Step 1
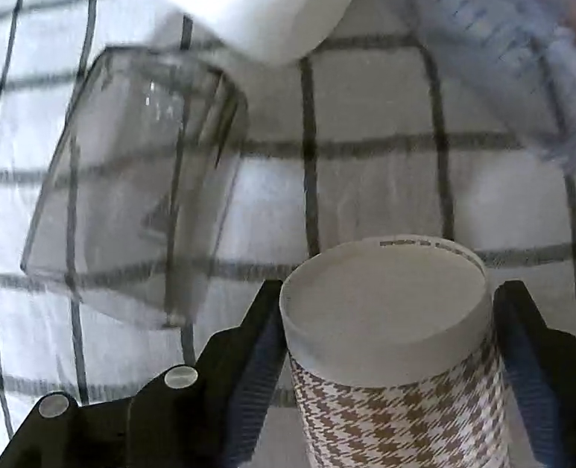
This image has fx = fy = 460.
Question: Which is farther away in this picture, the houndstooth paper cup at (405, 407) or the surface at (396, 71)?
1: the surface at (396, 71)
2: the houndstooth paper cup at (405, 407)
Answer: 1: the surface at (396, 71)

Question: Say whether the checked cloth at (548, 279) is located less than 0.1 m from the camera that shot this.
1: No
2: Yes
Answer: 1: No

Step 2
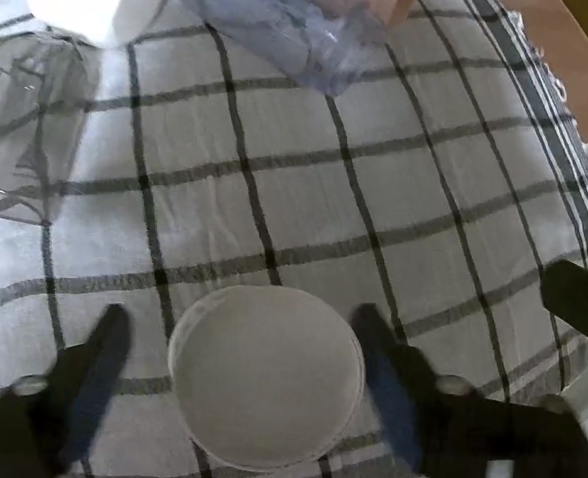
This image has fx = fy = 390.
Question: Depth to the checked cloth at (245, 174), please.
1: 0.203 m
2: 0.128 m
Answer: 1: 0.203 m

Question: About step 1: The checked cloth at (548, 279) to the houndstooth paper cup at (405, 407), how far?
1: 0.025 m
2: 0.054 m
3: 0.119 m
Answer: 3: 0.119 m

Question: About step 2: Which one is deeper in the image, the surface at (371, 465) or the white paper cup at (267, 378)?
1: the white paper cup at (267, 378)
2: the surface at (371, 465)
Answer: 2: the surface at (371, 465)

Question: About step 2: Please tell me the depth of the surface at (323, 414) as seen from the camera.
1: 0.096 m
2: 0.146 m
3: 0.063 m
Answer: 1: 0.096 m

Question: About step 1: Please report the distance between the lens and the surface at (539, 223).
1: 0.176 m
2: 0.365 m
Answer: 1: 0.176 m

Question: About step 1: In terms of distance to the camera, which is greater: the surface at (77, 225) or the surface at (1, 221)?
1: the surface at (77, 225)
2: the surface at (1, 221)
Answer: 2: the surface at (1, 221)

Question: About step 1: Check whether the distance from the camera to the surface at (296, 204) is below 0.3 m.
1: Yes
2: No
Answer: 1: Yes

